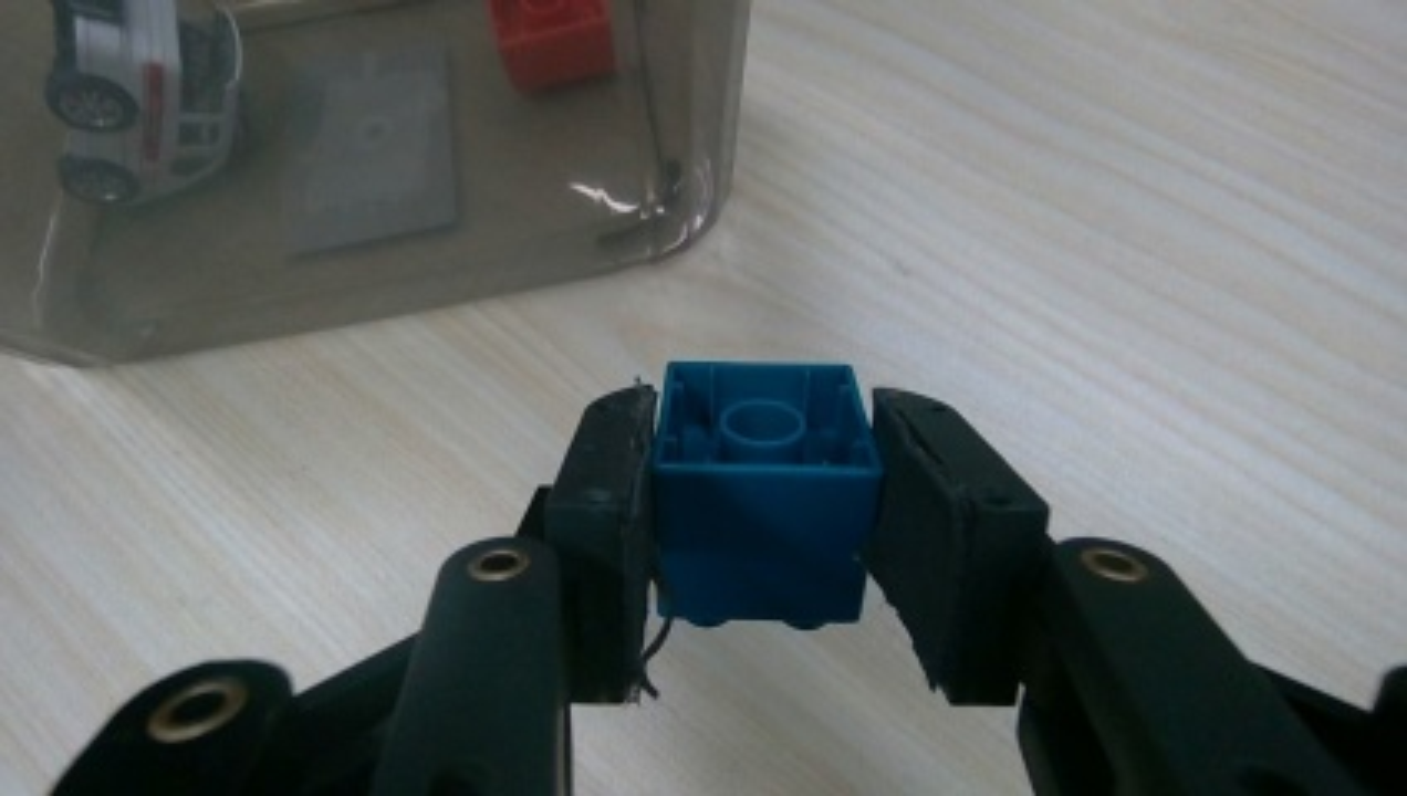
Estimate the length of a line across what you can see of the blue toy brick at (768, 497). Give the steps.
Physical size ≈ 3.7 cm
Edge pixels: (768, 363), (768, 618)
Size in pixels = 618 - 363 = 255 px
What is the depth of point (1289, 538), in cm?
16.3
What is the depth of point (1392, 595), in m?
0.158
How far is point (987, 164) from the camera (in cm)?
20.1
